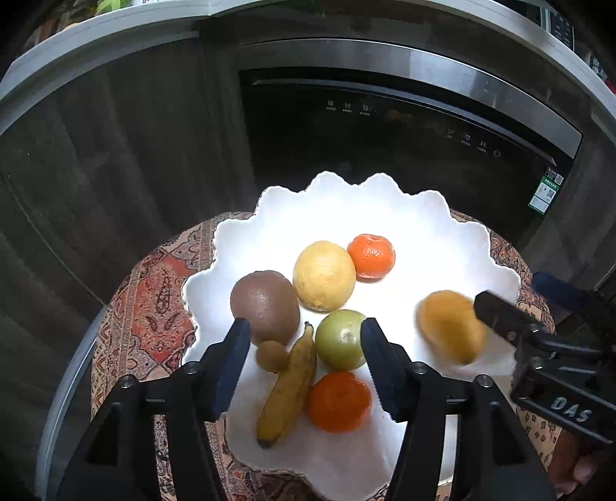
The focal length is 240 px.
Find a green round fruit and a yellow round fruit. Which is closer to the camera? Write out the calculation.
Green round fruit: at (337, 338), depth ≈ 15.8 cm
Yellow round fruit: at (323, 272), depth ≈ 18.2 cm
Depths: 15.8 < 18.2
Closer to the camera: green round fruit
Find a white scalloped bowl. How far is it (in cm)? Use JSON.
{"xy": [439, 251], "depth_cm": 22.3}
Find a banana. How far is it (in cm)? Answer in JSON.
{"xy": [285, 402], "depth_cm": 13.3}
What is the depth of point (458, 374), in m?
0.159
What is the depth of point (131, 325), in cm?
20.9
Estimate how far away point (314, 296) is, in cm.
18.5
